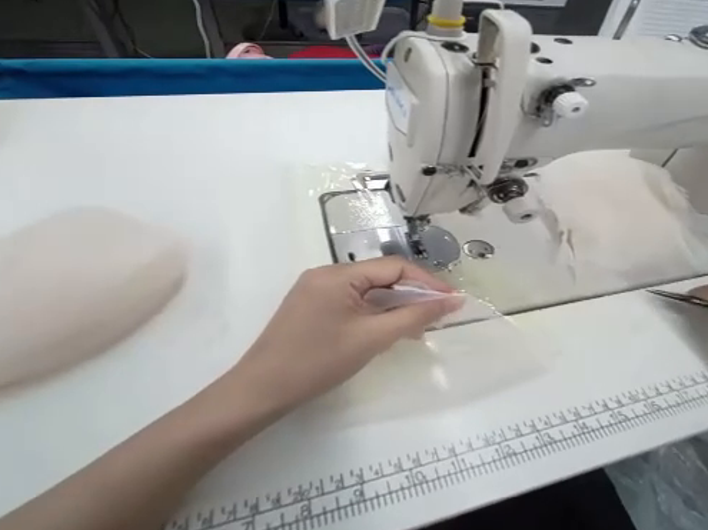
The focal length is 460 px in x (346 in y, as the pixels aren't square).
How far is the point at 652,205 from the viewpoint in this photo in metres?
0.37

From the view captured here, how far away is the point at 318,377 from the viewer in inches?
9.41

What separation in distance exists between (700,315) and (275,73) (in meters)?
0.62

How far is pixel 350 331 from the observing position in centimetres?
24.1

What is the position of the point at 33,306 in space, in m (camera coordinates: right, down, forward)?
(-0.175, 0.025, 0.311)

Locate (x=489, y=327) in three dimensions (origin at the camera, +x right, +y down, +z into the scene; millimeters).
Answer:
(94, 56, 320)

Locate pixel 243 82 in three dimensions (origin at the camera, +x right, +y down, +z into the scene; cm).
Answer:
(-15.2, -33.1, 61.3)

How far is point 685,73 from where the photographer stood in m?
0.19

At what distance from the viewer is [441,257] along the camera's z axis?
0.37m

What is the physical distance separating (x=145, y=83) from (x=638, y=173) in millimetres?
632

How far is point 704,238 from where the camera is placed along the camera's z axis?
362 mm

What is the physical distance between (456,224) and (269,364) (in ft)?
0.72

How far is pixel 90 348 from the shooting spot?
31.2 centimetres

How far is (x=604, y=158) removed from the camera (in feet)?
1.41

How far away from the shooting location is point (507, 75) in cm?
15.5
